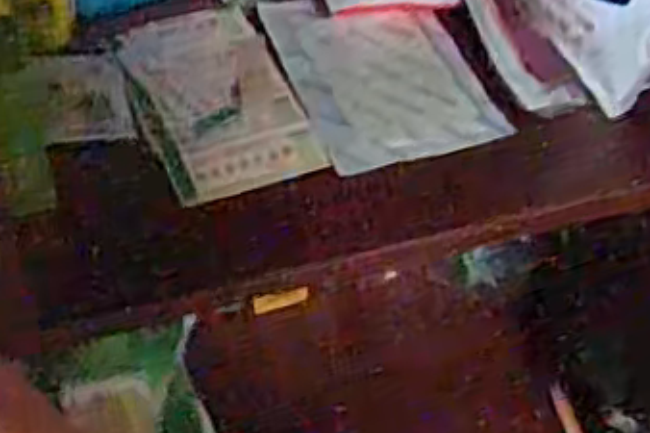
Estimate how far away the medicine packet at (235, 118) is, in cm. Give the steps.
Edge pixels: (168, 17), (258, 189)
Real size ~ 10.8 cm
Apparent size = sqrt((258 - 168)**2 + (189 - 17)**2) = 194 px
Focal length ~ 1120 px
Depth = focal length * real size / apparent size = 1120 * 10.8 / 194 = 62.4 cm
